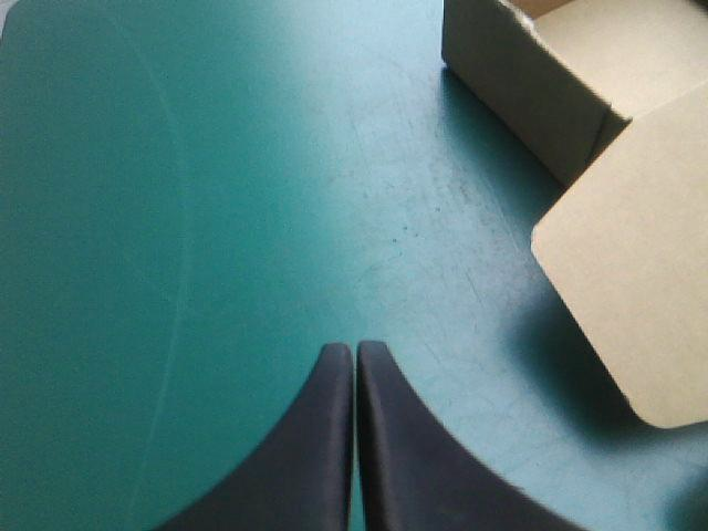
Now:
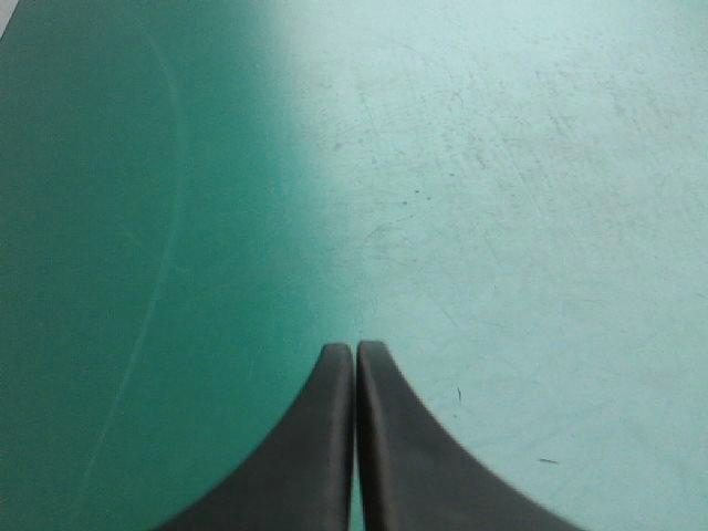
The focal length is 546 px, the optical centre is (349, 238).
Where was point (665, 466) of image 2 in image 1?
[613, 490]
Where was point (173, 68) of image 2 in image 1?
[167, 91]
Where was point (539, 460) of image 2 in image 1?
hidden
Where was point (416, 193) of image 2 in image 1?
[405, 229]
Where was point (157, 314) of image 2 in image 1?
[175, 358]
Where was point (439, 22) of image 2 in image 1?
[427, 35]
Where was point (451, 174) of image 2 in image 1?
[438, 208]
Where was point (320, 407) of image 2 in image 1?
on the gripper
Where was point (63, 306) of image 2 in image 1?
[90, 352]
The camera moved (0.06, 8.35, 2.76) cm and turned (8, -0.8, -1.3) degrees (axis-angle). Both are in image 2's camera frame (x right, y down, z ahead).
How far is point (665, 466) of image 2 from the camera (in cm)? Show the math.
In image 1: (613, 490)
Lens distortion: small
Corrected for the turn = (613, 490) rotated by (-8, 0.8, 1.3) degrees = (637, 599)
Disparity in y = 599 - 466 = 133 px
Pixels from centre = 599 - 238 = 361 px
Depth = (focal length * move down - pixels from centre * move ahead) / disparity = (546 * 8.35 - 361 * 2.76) / 133 = (4559.1 - 996.36) / 133 = 3562.74 / 133 = 26.8 cm
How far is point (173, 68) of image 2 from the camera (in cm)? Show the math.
In image 1: (167, 91)
Lens distortion: small
Corrected for the turn = (167, 91) rotated by (-8, 0.8, 1.3) degrees = (183, 167)
Disparity in y = 167 - 68 = 99 px
Pixels from centre = 167 - 238 = -71 px
Depth = (focal length * move down - pixels from centre * move ahead) / disparity = (546 * 8.35 - (-71) * 2.76) / 99 = (4559.1 - (-195.96)) / 99 = 4755.06 / 99 = 48.0 cm
